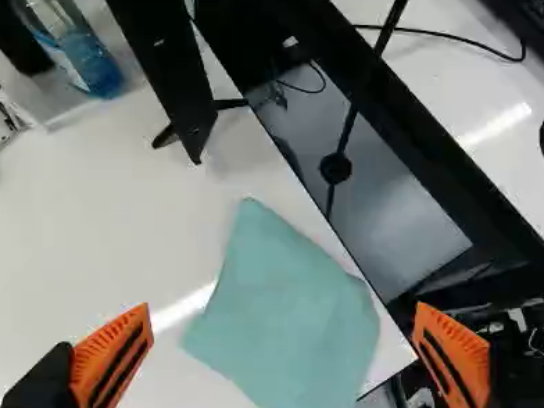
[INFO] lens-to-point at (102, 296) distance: 41.7 cm.
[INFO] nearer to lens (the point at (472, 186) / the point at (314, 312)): The point at (472, 186).
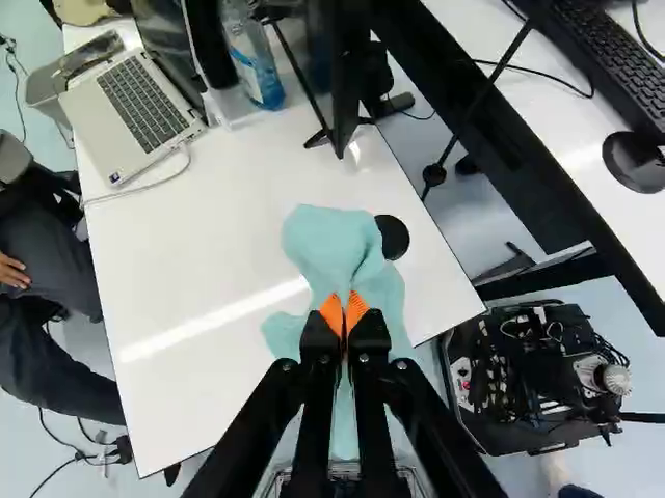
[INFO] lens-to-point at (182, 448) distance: 36.7 cm.
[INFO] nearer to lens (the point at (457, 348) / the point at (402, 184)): The point at (402, 184).
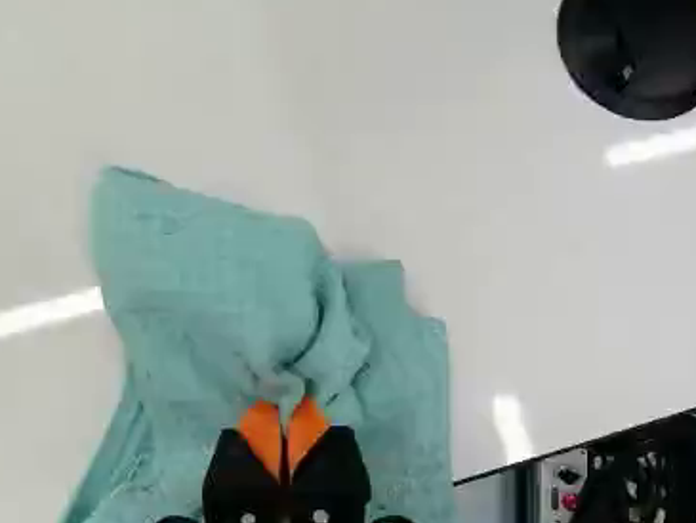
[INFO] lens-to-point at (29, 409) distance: 19.5 cm.
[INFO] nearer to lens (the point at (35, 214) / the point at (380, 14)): The point at (35, 214).
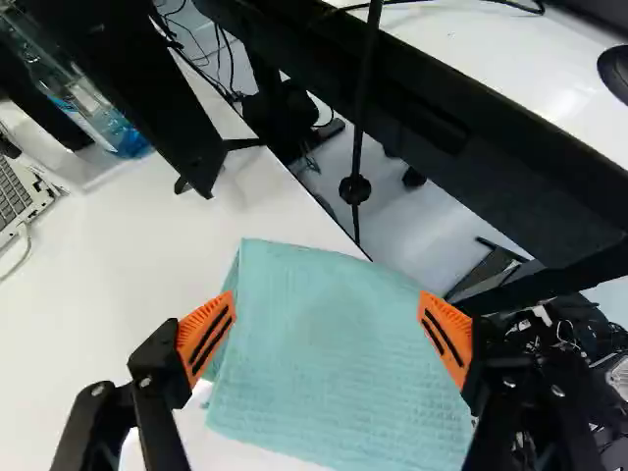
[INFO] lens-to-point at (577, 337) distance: 71.6 cm.
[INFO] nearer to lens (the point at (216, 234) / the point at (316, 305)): The point at (316, 305).
